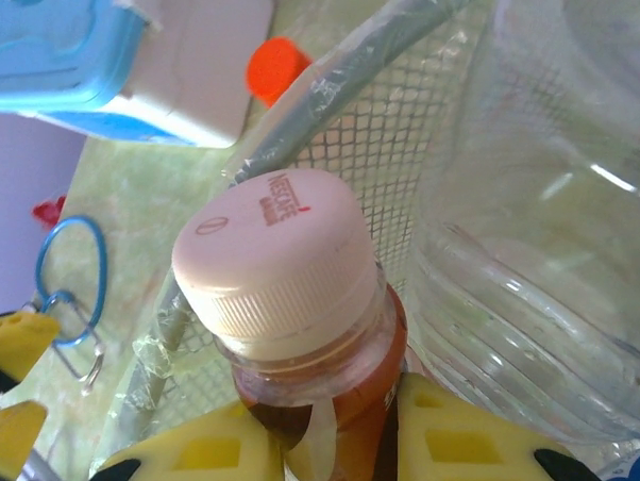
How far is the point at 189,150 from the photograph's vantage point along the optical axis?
51.9 cm

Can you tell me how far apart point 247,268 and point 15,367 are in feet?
1.17

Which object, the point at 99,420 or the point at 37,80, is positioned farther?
the point at 99,420

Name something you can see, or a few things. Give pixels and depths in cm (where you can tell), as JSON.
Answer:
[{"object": "white-capped bottle", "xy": [286, 277], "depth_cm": 6.1}, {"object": "large clear bottle", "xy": [537, 266]}]

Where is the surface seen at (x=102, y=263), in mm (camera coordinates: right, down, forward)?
(-295, 31, 562)

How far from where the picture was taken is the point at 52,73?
0.35 metres

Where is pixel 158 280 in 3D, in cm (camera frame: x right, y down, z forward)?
(-19.7, 4.9, 50.6)

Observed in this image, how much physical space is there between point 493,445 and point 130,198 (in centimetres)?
57.8

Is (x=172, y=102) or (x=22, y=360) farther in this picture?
(x=172, y=102)

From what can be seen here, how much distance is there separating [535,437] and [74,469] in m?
0.63

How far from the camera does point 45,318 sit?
1.064 ft

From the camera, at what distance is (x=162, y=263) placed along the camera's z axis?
508 mm

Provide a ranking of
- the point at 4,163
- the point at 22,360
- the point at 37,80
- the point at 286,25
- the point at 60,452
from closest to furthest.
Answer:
1. the point at 22,360
2. the point at 37,80
3. the point at 286,25
4. the point at 60,452
5. the point at 4,163

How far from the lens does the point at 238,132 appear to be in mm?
468

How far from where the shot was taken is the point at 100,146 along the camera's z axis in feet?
2.03

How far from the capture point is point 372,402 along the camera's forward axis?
72 mm

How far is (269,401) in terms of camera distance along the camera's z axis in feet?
0.23
